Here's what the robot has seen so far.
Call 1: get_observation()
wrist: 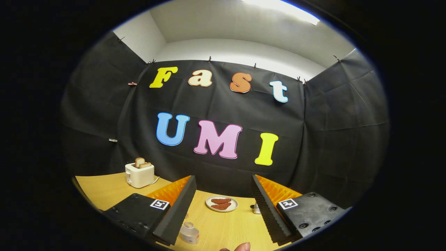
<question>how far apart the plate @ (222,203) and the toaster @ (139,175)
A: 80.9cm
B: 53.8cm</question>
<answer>B: 53.8cm</answer>
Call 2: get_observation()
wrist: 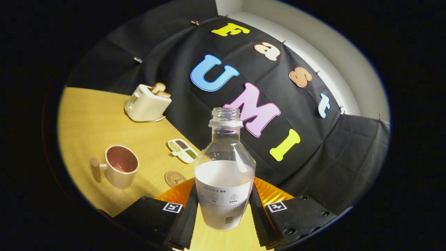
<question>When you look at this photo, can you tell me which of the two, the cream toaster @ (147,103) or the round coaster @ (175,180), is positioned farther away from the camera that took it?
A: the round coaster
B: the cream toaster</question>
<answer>B: the cream toaster</answer>
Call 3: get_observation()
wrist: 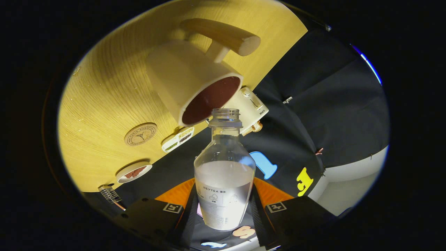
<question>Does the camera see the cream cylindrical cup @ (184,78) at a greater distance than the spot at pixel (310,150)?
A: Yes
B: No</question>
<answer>B: No</answer>
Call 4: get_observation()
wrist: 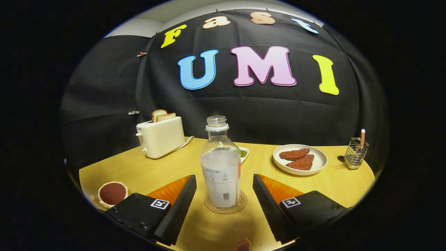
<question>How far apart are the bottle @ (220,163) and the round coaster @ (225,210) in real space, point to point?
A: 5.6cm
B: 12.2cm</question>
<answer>B: 12.2cm</answer>
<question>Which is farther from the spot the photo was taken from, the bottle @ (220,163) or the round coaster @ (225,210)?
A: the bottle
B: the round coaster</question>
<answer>B: the round coaster</answer>
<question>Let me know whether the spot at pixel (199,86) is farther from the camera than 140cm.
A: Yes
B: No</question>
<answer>B: No</answer>
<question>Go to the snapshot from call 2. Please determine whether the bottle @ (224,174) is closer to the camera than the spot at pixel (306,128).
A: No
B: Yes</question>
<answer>B: Yes</answer>
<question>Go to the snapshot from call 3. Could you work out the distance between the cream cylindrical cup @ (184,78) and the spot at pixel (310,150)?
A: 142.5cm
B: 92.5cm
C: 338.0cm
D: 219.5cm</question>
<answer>A: 142.5cm</answer>
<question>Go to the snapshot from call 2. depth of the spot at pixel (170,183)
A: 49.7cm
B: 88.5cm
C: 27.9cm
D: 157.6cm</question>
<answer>C: 27.9cm</answer>
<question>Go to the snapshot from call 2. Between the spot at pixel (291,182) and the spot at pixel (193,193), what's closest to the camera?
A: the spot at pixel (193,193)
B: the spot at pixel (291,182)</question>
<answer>A: the spot at pixel (193,193)</answer>
